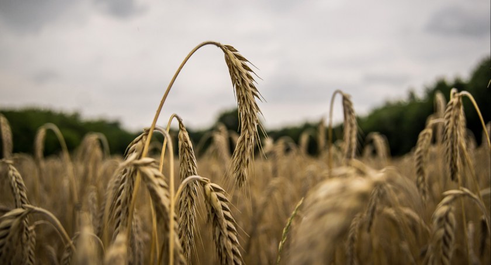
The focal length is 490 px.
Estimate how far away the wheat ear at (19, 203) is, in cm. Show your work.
Opposite edges: (11, 159), (15, 264)
Real span ≈ 11.8 cm
Span in the image = √((15 − 11)² + (264 − 159)²) = 105 px
Depth = focal length × real span / span in the image = 490 × 11.8 / 105 = 55.1 cm
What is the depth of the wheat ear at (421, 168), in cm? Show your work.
Opposite edges: (427, 127), (422, 200)
Real span ≈ 10.1 cm
Span in the image = √((427 − 422)² + (200 − 127)²) = 73 px
Depth = focal length × real span / span in the image = 490 × 10.1 / 73 = 67.8 cm
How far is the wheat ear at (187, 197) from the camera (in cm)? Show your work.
Opposite edges: (186, 129), (187, 260)
Real span ≈ 13.5 cm
Span in the image = √((187 − 186)² + (260 − 129)²) = 131 px
Depth = focal length × real span / span in the image = 490 × 13.5 / 131 = 50.5 cm
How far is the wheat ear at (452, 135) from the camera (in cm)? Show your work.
Opposite edges: (455, 88), (451, 180)
Real span ≈ 11.0 cm
Span in the image = √((455 − 451)² + (180 − 88)²) = 92 px
Depth = focal length × real span / span in the image = 490 × 11.0 / 92 = 58.6 cm
